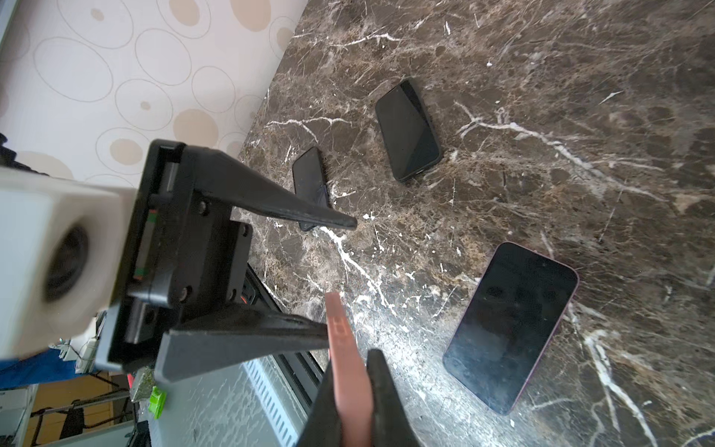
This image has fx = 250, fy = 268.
[INFO] distant one of pixel (567, 401), pixel (472, 41): Pixel (472, 41)
[INFO] distant one of pixel (366, 39), pixel (318, 346): Pixel (366, 39)
[INFO] distant one of pixel (259, 134), pixel (652, 268): Pixel (259, 134)
[INFO] pixel (567, 401) distance from pixel (318, 346): 24 cm
[INFO] pixel (171, 48) camera distance: 58 cm
[INFO] 3D distance between pixel (259, 134) and pixel (472, 41): 52 cm
